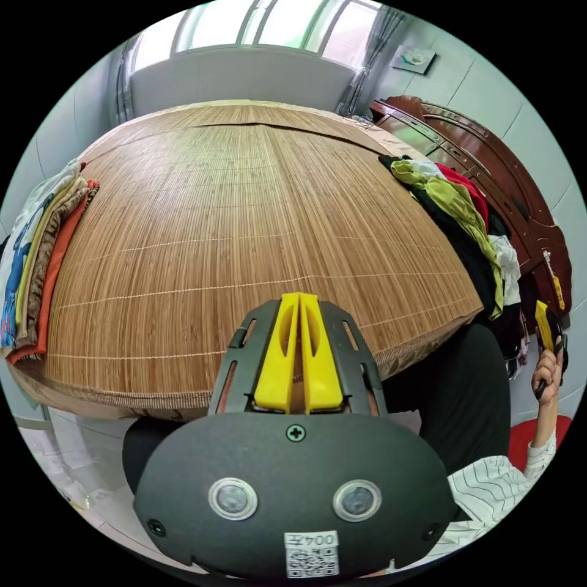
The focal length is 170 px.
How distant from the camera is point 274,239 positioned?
24.3 centimetres

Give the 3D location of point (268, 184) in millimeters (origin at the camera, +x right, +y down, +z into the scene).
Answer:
(-56, -232, 302)

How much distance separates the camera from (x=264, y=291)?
0.207m

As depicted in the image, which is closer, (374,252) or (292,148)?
(374,252)

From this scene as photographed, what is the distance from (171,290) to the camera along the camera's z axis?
0.178 metres

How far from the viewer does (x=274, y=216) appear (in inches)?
10.40

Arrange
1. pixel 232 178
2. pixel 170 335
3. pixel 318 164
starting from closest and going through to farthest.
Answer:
pixel 170 335
pixel 232 178
pixel 318 164

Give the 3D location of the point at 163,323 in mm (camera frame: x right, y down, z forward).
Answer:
(-151, 28, 161)

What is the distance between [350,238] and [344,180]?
23.3 centimetres

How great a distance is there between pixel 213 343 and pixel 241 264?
10.5cm

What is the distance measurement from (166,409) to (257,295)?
17.1 centimetres

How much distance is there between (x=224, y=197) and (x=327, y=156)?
40.8 cm

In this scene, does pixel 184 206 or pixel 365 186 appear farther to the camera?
pixel 365 186

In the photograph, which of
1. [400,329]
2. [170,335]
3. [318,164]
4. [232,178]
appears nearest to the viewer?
[170,335]

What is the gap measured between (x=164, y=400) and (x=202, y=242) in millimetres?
205

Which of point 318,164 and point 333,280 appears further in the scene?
point 318,164

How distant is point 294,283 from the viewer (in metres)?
0.220

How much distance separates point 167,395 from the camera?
131 millimetres

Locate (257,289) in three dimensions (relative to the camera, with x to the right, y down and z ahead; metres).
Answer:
(-0.047, -0.012, 0.206)

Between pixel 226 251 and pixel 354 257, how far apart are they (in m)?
0.196

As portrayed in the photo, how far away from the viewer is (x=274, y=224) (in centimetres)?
25.6

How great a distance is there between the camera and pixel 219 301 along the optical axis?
189 mm

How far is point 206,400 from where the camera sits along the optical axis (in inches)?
5.60
